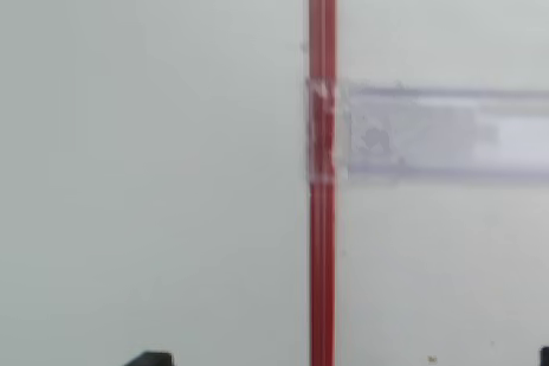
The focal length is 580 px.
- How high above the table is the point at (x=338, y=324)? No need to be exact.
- It's 0 cm up.
